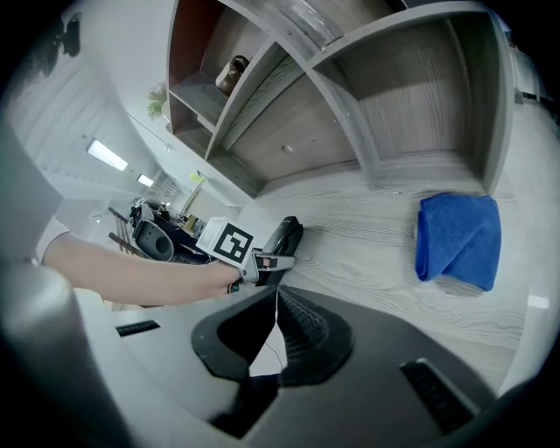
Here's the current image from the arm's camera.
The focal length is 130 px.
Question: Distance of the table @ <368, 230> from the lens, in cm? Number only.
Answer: 22.8

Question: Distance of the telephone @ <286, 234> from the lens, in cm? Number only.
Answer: 30.6

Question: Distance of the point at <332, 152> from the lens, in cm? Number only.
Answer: 37.7

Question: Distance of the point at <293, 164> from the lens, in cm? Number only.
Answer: 52.4

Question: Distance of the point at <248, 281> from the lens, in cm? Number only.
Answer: 21.9

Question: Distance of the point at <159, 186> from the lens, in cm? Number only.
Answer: 409.0

